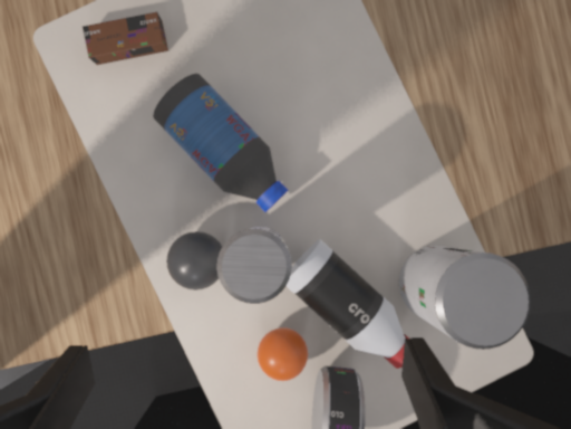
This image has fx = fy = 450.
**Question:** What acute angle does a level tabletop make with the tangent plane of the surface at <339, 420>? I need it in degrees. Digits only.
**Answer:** 19

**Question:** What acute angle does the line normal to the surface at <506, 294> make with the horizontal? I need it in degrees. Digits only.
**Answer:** 90

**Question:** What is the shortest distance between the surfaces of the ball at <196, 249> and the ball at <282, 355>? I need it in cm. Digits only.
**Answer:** 6.8

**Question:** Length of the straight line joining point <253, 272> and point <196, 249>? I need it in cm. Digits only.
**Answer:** 9.9

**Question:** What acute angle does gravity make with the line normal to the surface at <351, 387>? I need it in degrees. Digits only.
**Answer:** 58

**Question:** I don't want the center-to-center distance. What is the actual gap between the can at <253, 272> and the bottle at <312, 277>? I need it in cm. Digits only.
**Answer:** 0.6

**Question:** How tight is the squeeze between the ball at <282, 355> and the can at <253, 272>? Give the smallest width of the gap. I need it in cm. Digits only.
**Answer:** 4.5

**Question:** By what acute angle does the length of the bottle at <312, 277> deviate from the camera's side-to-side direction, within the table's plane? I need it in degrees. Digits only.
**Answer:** 42

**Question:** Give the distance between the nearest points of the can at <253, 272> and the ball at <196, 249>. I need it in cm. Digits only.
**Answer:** 0.5

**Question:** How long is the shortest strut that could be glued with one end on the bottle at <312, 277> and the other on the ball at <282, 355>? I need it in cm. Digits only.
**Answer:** 2.6

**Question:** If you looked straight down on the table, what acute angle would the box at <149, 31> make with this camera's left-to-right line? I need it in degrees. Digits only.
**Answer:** 12

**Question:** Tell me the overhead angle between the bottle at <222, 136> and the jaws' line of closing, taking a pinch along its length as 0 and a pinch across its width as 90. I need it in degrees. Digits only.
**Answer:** 47

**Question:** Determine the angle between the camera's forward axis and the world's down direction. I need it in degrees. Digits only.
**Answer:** 2

